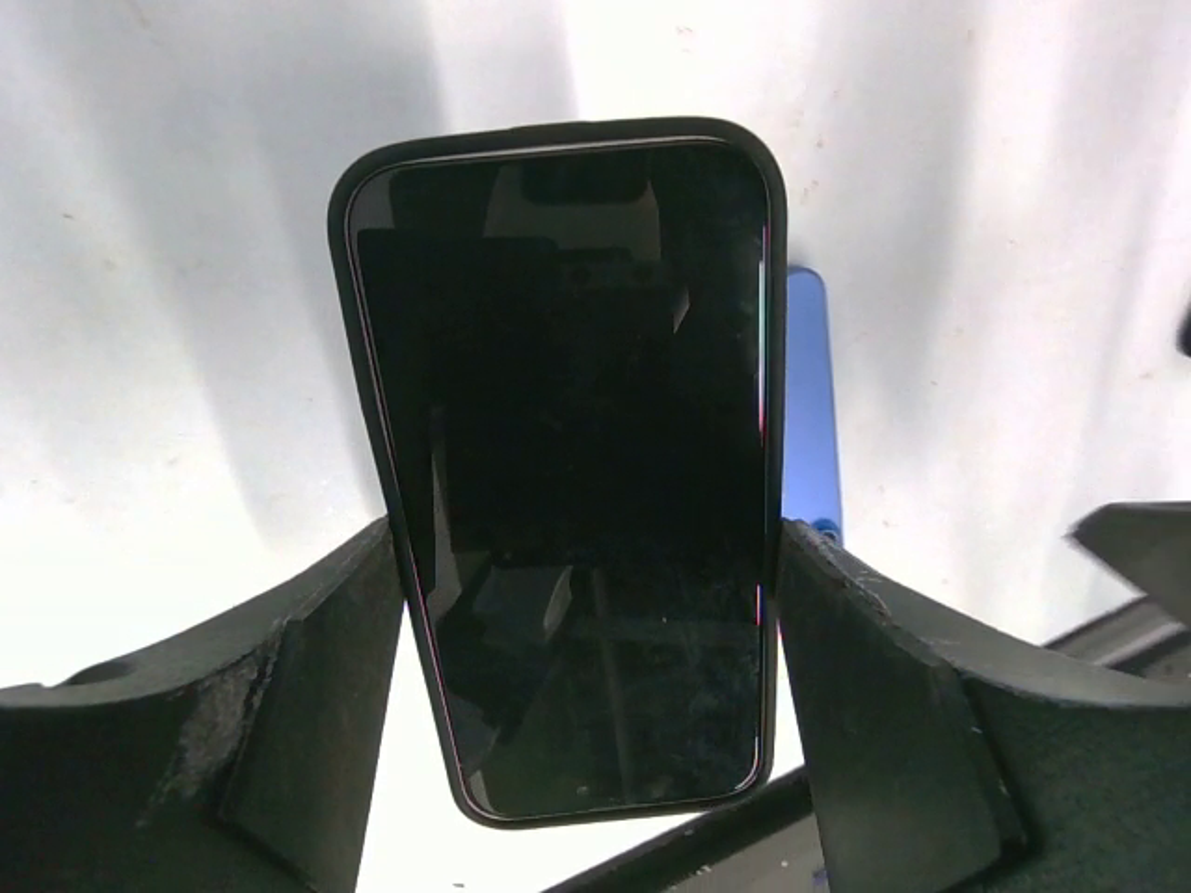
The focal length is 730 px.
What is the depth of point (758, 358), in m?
0.13
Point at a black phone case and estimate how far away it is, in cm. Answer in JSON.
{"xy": [343, 205], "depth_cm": 12.0}
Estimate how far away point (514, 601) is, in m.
0.15
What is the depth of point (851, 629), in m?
0.10
